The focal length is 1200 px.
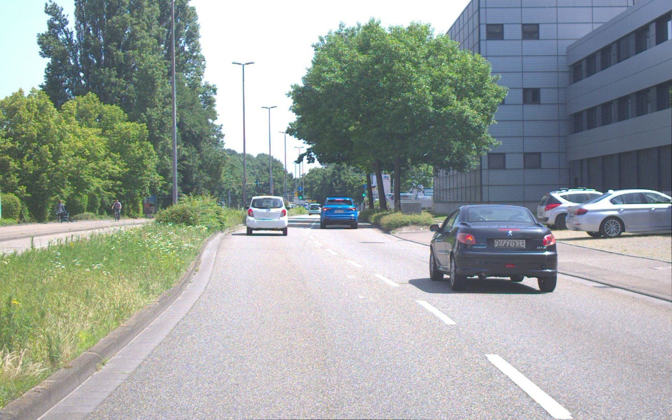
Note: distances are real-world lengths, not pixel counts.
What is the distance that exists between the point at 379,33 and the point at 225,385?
57.2 meters

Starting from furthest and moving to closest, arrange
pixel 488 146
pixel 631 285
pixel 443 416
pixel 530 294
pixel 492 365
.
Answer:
pixel 488 146 > pixel 631 285 > pixel 530 294 > pixel 492 365 > pixel 443 416

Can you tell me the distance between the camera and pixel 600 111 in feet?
250

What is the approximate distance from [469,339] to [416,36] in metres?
53.3

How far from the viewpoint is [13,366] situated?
8.86 m

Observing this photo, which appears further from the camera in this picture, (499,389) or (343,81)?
(343,81)

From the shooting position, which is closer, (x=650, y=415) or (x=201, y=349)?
(x=650, y=415)

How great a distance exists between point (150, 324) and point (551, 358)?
14.4ft

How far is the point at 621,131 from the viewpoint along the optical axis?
2733 inches

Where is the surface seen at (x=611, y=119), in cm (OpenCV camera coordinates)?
(1677, -516, 7226)

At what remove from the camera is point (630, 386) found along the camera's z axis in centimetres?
976

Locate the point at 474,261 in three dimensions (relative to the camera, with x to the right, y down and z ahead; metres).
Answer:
(2.11, 0.83, 17.99)

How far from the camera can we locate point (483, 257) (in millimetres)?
17882

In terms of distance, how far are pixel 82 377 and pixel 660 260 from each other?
19063 millimetres

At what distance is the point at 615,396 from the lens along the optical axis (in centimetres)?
936

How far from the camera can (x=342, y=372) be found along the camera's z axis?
1052 centimetres

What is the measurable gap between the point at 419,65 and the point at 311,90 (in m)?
7.92

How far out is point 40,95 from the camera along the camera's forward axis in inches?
3058

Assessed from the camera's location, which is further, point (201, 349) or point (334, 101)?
point (334, 101)

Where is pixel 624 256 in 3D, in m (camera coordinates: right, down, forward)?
(6.97, 1.21, 28.71)

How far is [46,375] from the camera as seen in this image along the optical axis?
28.3 feet

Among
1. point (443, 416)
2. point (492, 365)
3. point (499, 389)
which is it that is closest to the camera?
point (443, 416)

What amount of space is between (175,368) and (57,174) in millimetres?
67537
